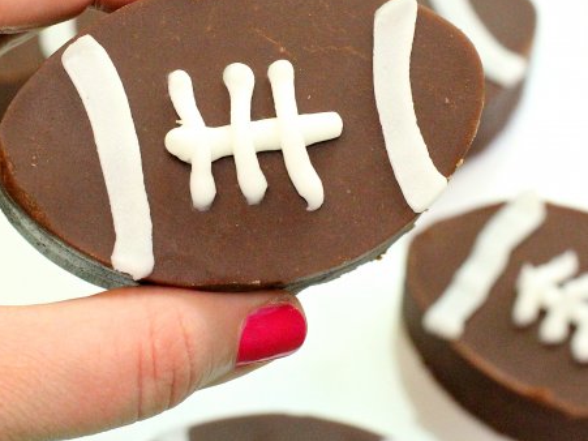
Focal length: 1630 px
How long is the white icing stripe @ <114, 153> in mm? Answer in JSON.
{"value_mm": 40}
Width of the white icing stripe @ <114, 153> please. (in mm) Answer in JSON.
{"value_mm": 6}
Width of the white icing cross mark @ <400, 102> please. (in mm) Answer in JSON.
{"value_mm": 6}
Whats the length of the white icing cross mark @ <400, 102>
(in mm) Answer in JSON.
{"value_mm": 34}
